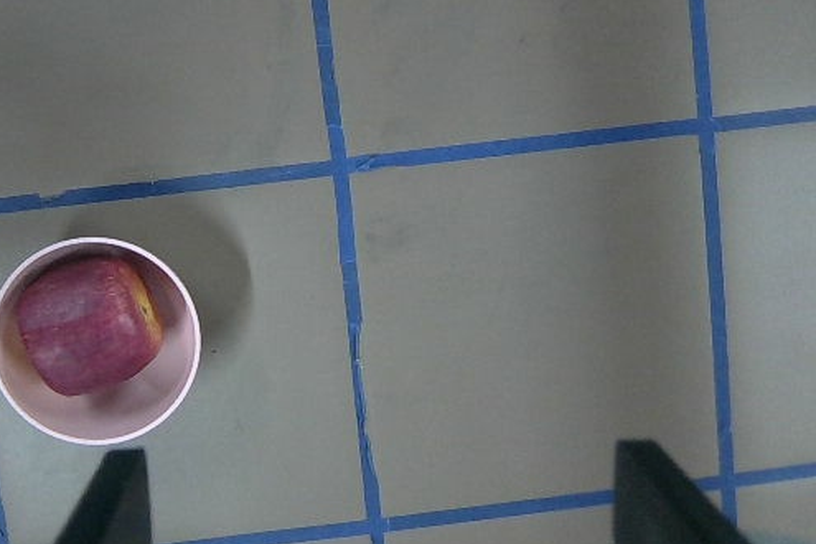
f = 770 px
Q: What's the horizontal offset of the dark red apple @ [91, 332] from the tool tip in this view?
A: left 142 millimeters
Q: What's the horizontal offset of the small deep pink bowl @ [116, 414] from the tool tip in this view?
A: left 138 millimeters
Q: What is the projected distance from the fingertips to the dark red apple @ [91, 332] along the approach direction?
A: 261 millimeters
Q: Find the distance between the small deep pink bowl @ [116, 414] and the camera.
A: 463 millimeters
